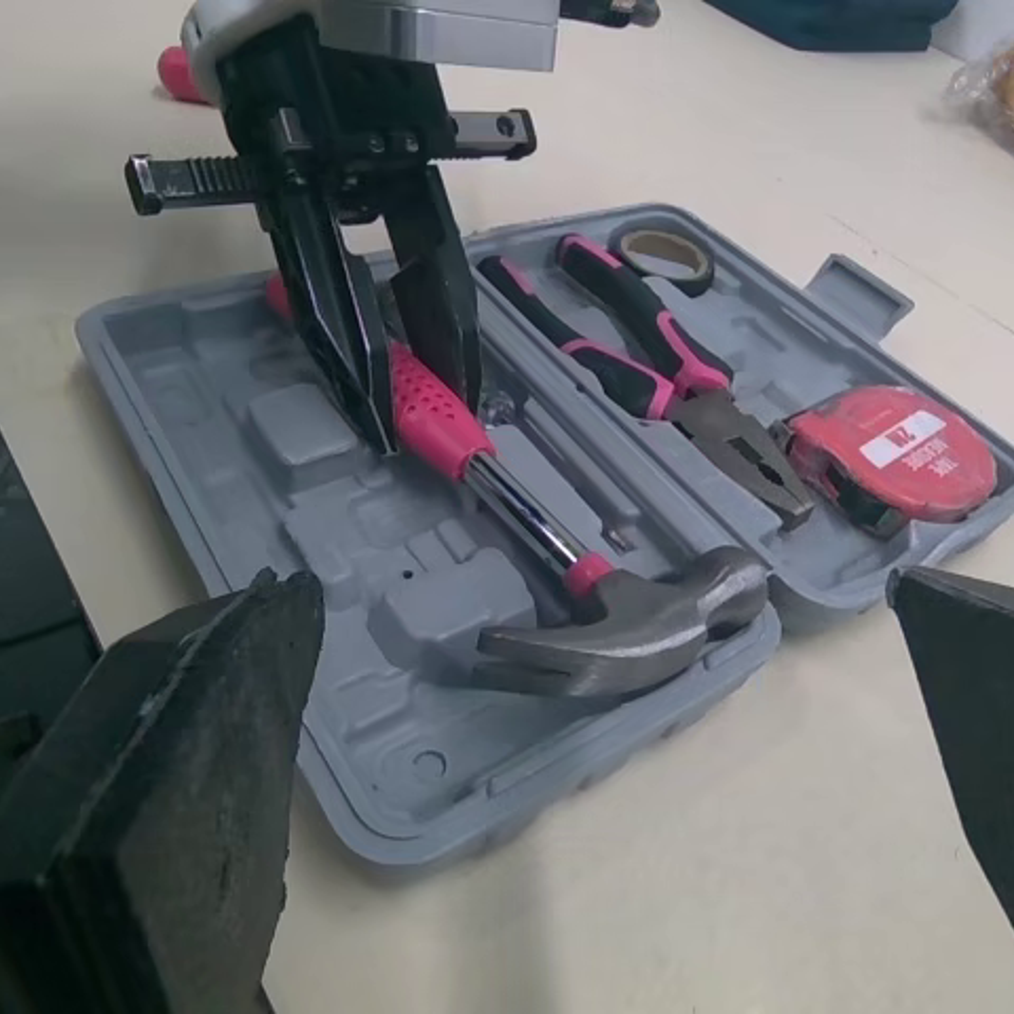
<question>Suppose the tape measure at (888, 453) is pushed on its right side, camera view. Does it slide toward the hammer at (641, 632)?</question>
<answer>Yes</answer>
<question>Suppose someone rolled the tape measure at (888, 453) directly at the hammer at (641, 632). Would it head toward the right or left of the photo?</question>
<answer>Left</answer>
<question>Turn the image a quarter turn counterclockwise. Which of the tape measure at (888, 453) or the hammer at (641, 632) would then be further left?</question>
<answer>The tape measure</answer>
